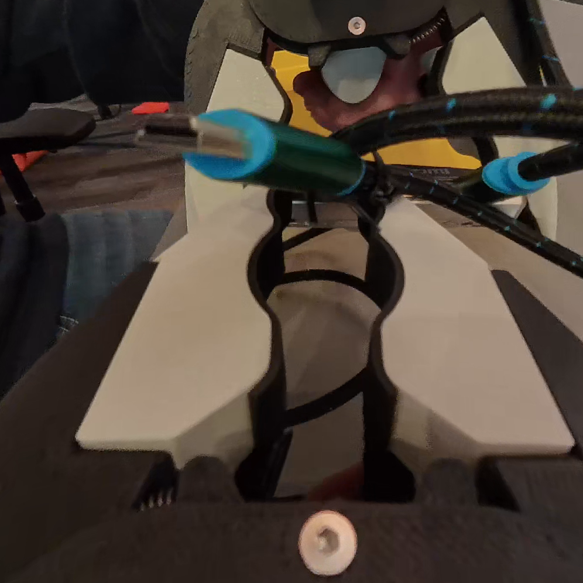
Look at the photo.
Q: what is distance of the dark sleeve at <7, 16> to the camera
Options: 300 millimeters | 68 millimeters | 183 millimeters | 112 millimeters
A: 300 millimeters
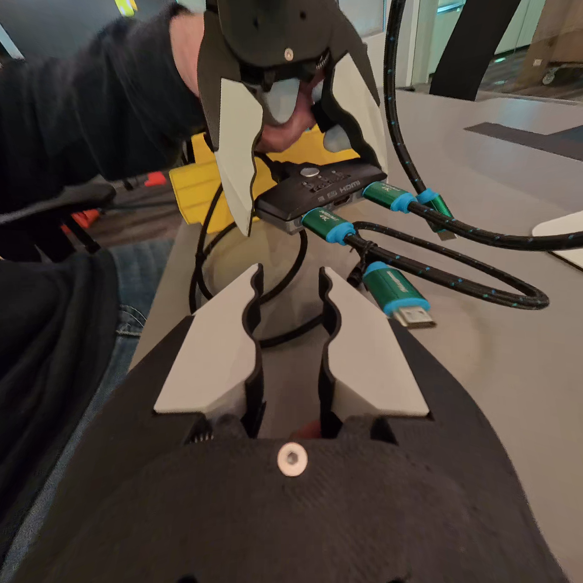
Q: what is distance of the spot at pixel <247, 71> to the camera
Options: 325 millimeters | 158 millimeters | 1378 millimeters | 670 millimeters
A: 158 millimeters
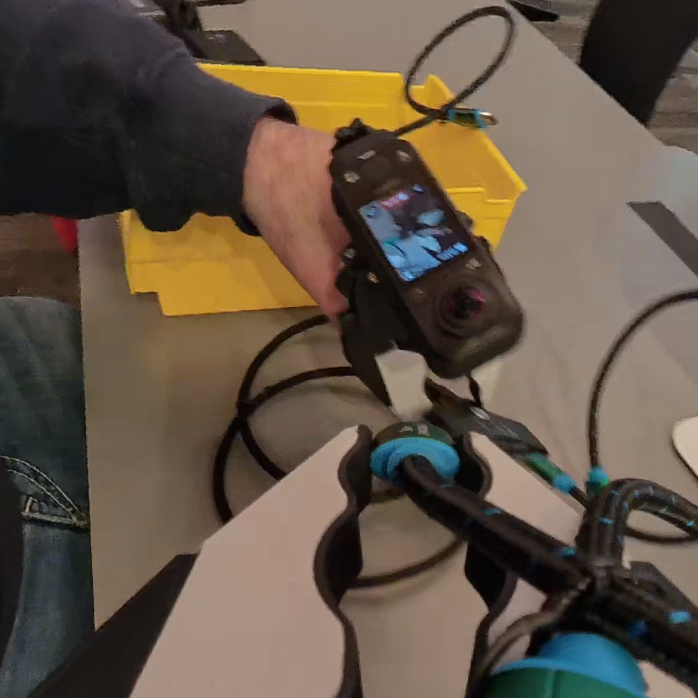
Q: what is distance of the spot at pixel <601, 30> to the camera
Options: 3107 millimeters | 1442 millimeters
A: 1442 millimeters
